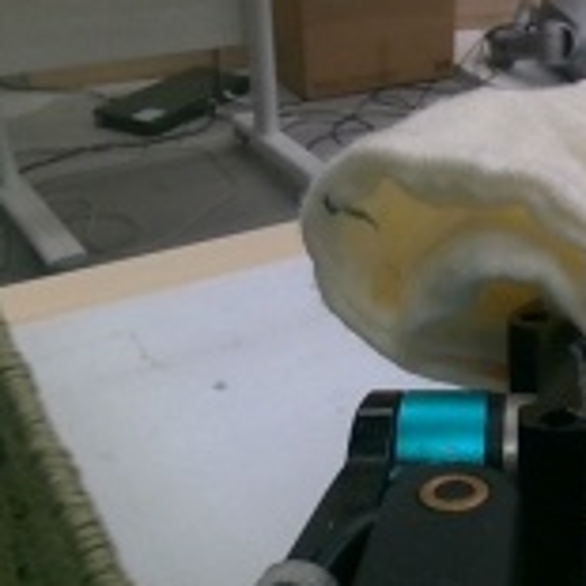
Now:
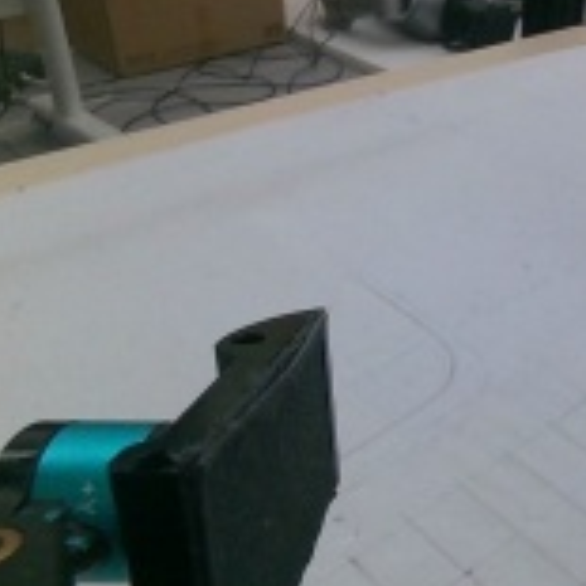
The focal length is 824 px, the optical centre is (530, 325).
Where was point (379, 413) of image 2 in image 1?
out of view
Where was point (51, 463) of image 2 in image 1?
on the gripper
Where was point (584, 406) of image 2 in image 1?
out of view
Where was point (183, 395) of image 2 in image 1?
hidden
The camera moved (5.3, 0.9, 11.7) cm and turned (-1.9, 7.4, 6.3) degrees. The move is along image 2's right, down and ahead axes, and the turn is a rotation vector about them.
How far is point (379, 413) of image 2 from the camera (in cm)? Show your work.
Same point in image 1: out of view, so can't triangulate
Depth ≈ 26.4 cm
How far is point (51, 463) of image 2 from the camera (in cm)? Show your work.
Same point in image 1: it moves with the camera, so can't triangulate
Depth ≈ 7.8 cm
